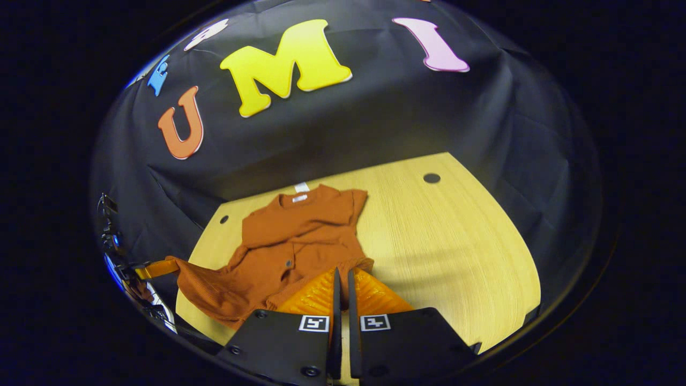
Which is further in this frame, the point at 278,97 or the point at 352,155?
the point at 352,155

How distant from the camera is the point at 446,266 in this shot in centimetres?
27.1

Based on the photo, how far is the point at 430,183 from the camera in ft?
1.583

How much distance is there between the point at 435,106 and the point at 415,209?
1.251 feet

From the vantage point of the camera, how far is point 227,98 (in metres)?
0.358

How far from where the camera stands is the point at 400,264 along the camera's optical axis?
31.1 centimetres

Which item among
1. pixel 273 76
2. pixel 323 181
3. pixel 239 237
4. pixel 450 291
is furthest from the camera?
pixel 323 181

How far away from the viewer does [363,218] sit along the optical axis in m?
0.447

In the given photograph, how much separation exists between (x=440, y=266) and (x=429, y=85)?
0.548 metres

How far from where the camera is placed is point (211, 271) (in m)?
0.341

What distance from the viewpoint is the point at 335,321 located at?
6.6 centimetres

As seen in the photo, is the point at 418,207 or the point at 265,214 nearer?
the point at 418,207

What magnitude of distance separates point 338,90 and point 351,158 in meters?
0.275

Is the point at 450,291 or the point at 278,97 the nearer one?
the point at 450,291

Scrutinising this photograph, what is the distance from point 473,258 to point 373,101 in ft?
1.683

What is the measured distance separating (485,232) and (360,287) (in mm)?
367

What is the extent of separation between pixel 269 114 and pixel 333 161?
0.283 m

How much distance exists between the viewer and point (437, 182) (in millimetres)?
475

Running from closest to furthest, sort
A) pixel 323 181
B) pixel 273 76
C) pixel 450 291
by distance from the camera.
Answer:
1. pixel 450 291
2. pixel 273 76
3. pixel 323 181

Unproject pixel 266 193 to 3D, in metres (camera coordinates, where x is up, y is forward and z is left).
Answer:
(0.022, 0.698, 0.340)

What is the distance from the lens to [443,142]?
0.533 meters

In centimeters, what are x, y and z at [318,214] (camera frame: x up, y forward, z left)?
(-5.2, 46.8, 7.2)

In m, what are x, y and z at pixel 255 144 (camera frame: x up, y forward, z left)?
(0.200, 0.488, 0.294)
